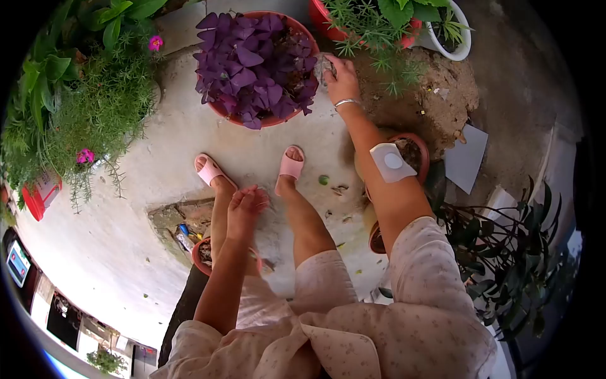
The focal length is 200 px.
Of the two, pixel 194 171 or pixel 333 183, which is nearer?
pixel 194 171

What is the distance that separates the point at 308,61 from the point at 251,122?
0.204 metres

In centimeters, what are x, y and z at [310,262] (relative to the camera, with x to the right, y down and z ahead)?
(4.2, 19.8, 48.0)

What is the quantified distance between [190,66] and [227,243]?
692mm

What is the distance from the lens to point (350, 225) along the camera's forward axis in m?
1.224

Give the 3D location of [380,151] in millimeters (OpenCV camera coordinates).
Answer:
(134, -55, 281)

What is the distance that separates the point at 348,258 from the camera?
1.411 metres

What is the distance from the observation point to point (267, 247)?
1119 millimetres

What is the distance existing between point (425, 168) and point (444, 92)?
359 mm

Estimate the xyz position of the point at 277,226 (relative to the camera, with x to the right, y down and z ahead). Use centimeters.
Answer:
(-9.2, 21.8, 105.3)

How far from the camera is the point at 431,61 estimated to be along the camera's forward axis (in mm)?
505

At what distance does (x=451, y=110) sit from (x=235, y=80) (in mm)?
857

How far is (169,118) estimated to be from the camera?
2.240ft

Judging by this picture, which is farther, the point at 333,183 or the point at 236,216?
the point at 333,183

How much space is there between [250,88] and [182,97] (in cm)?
50.2

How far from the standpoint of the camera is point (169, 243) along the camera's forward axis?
1.031 metres

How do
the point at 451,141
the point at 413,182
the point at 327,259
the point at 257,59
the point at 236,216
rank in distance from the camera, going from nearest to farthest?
the point at 413,182, the point at 257,59, the point at 236,216, the point at 327,259, the point at 451,141

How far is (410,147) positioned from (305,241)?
1.917 feet

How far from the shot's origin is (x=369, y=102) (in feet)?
2.529

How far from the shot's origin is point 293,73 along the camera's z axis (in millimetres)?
494

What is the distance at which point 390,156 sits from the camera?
0.882ft

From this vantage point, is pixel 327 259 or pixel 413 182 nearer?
pixel 413 182

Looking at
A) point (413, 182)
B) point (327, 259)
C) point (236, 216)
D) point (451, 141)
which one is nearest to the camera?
point (413, 182)
